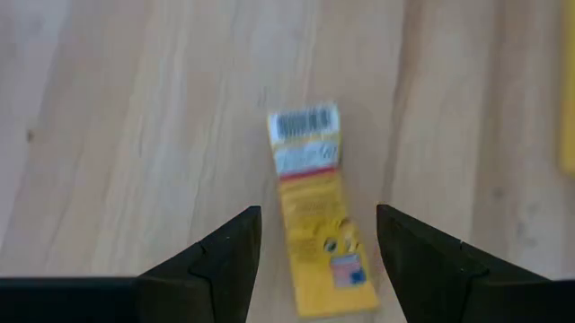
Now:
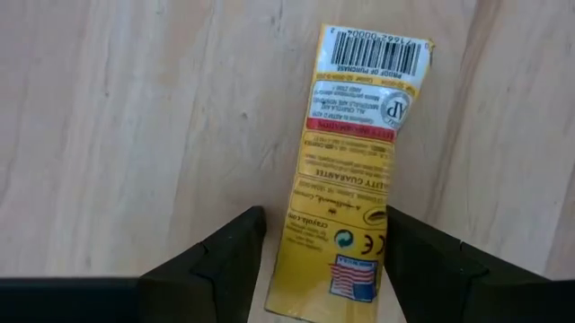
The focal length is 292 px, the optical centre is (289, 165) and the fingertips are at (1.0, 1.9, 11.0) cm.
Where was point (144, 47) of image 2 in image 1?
[168, 124]
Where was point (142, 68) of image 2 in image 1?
[166, 138]
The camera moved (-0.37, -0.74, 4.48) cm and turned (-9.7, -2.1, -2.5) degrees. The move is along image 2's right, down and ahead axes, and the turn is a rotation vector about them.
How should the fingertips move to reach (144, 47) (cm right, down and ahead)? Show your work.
In image 1: (168, 124)
Lens distortion: small
With the camera's turn undone = (168, 124) rotated by (9.7, 2.1, 2.5) degrees = (179, 68)
Parallax in x = 179 − 144 = 35 px
Pixels from centre = 179 − 289 = -110 px
Depth = (focal length × move right − pixels from centre × move ahead) ÷ parallax = (292 × (-0.37) − (-110) × 4.48) ÷ 35 = (-108.04 − (-492.8)) ÷ 35 = 384.76 ÷ 35 = 11.0 cm
Right of the camera = (x − centre x) × depth ÷ focal length = (144 − 289) × 11.0 ÷ 292 = -5.5 cm
Down from the camera = (y − centre y) × depth ÷ focal length = (47 − 165) × 11.0 ÷ 292 = -4.4 cm
From the fingertips = (right, down, depth) − fingertips = (-5.5, -4.4, 11.0) − (1.0, 1.9, 11.0) = (-6.5, -6.3, 0.0) cm
Between the fingers? no
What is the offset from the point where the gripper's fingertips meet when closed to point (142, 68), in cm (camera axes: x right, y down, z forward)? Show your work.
In image 1: (166, 138)
Lens distortion: small
With the camera's turn undone = (166, 138) rotated by (9.7, 2.1, 2.5) degrees = (177, 82)
Parallax in x = 177 − 142 = 35 px
Pixels from centre = 177 − 289 = -112 px
Depth = (focal length × move right − pixels from centre × move ahead) ÷ parallax = (292 × (-0.37) − (-112) × 4.48) ÷ 35 = (-108.04 − (-501.76)) ÷ 35 = 393.72 ÷ 35 = 11.2 cm
Right of the camera = (x − centre x) × depth ÷ focal length = (142 − 289) × 11.2 ÷ 292 = -5.6 cm
Down from the camera = (y − centre y) × depth ÷ focal length = (68 − 165) × 11.2 ÷ 292 = -3.7 cm
From the fingertips = (right, down, depth) − fingertips = (-5.6, -3.7, 11.2) − (1.0, 1.9, 11.0) = (-6.6, -5.6, 0.2) cm
Between the fingers? no
